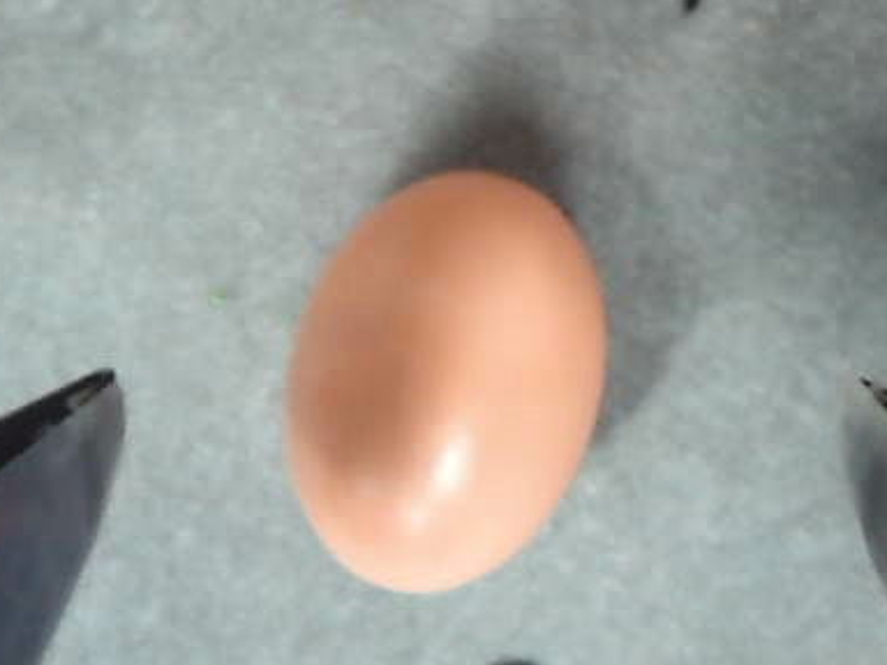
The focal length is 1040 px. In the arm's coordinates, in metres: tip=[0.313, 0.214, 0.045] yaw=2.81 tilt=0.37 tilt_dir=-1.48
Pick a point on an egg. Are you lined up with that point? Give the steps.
Egg: pixel (451, 340)
Spot straight below the gripper: (502, 400)
Gap right in the picture ~ -0.006 m
Gap up in the picture ~ 0.008 m
Picture right, in the arm's axes = (cos(yaw), sin(yaw)) = (cos(2.81), sin(2.81)) = (-0.946, 0.326)
Picture up, in the arm's axes = (-sin(yaw), cos(yaw)) = (-0.326, -0.946)
Move = gap right * picture right + gap up * picture up = -0.006 * (-0.946, 0.326) + 0.008 * (-0.326, -0.946) = (0.003, -0.010) m
New position = tip + move = (0.313, 0.214) + (0.003, -0.010) = (0.316, 0.204) m
Length of the move = sqrt(0.003**2 + (-0.010)**2) = 0.010 m
Lined up (within 0.02 m)? 0.010 < 0.02, so yes
